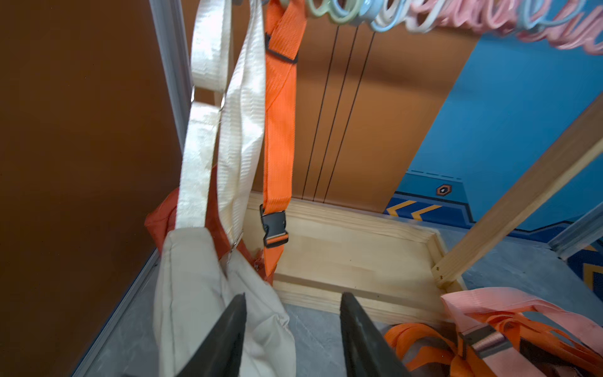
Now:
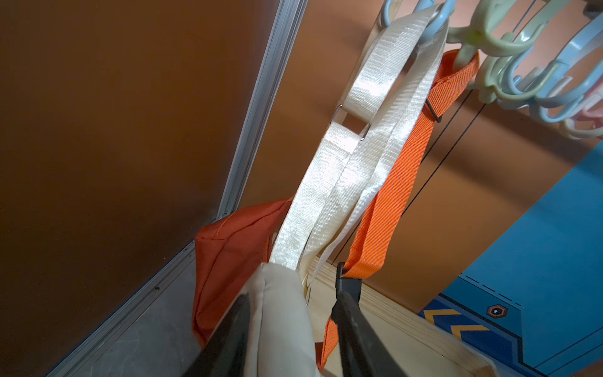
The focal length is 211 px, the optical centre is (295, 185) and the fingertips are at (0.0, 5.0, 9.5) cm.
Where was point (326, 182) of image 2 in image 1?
[205, 153]
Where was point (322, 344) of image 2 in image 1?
[263, 262]
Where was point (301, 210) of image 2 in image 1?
[193, 182]
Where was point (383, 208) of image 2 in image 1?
[276, 153]
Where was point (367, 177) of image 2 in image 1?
[239, 137]
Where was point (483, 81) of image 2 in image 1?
[312, 13]
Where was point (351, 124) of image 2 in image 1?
[203, 97]
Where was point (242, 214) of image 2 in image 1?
[172, 196]
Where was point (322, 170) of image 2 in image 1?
[198, 144]
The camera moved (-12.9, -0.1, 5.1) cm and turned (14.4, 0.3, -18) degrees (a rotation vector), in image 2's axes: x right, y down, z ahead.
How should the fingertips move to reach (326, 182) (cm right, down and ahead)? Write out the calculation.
In image 1: (205, 153)
Lens distortion: small
Corrected for the turn = (205, 153) rotated by (-14.4, -0.3, 18) degrees = (212, 180)
Shift in x = 212 - 326 = -114 px
Pixels from centre = 212 - 295 = -83 px
Depth = (focal length * move right - pixels from centre * move ahead) / shift = (211 * (-12.9) - (-83) * 5.1) / (-114) = (-2721.9 - (-423.3)) / (-114) = -2298.6 / (-114) = 20.2 cm
Right of the camera = (x - centre x) * depth / focal length = (326 - 295) * 20.2 / 211 = 3.0 cm
Down from the camera = (y - centre y) * depth / focal length = (182 - 185) * 20.2 / 211 = -0.3 cm
Offset = (right, down, depth) - fingertips = (3.0, -0.3, 20.2) - (0.0, 5.0, 9.5) = (3.0, -5.3, 10.7) cm
If I closed now, would that point be between the fingertips? no
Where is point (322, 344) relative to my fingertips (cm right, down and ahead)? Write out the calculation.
In image 1: (263, 262)
Lens distortion: small
Corrected for the turn = (263, 262) rotated by (-14.4, -0.3, 18) degrees = (224, 312)
Shift in x = 224 - 322 = -98 px
Pixels from centre = 224 - 295 = -71 px
Depth = (focal length * move right - pixels from centre * move ahead) / shift = (211 * (-12.9) - (-71) * 5.1) / (-98) = (-2721.9 - (-362.1)) / (-98) = -2359.8 / (-98) = 24.1 cm
Right of the camera ≈ 3.1 cm
Down from the camera ≈ 17.0 cm
Offset = (right, down, depth) - fingertips = (3.1, 17.0, 24.1) - (0.0, 5.0, 9.5) = (3.1, 12.0, 14.6) cm
If I closed now, would that point be between the fingertips? no
